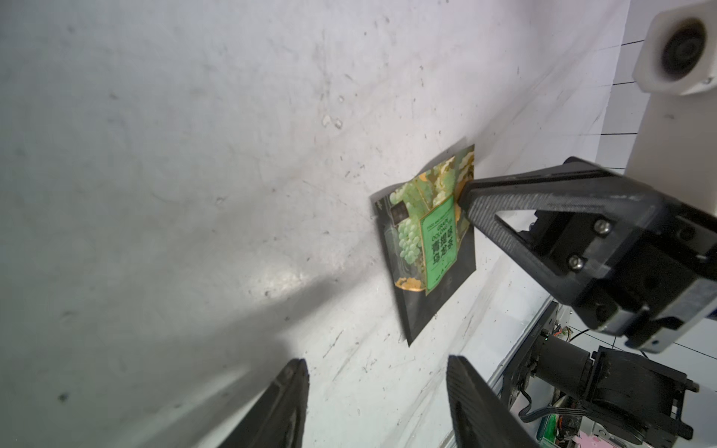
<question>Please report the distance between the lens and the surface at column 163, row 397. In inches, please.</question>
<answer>In this image, the depth of the surface at column 163, row 397 is roughly 2.8 inches.</answer>
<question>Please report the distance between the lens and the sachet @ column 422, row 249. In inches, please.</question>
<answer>In this image, the depth of the sachet @ column 422, row 249 is roughly 5.4 inches.</answer>
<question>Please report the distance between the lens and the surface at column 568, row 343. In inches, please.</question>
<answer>In this image, the depth of the surface at column 568, row 343 is roughly 14.5 inches.</answer>
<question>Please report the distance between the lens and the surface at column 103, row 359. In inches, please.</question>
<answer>In this image, the depth of the surface at column 103, row 359 is roughly 2.4 inches.</answer>
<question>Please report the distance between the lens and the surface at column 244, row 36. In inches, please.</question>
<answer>In this image, the depth of the surface at column 244, row 36 is roughly 2.6 inches.</answer>
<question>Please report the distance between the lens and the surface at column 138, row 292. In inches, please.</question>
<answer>In this image, the depth of the surface at column 138, row 292 is roughly 2.5 inches.</answer>
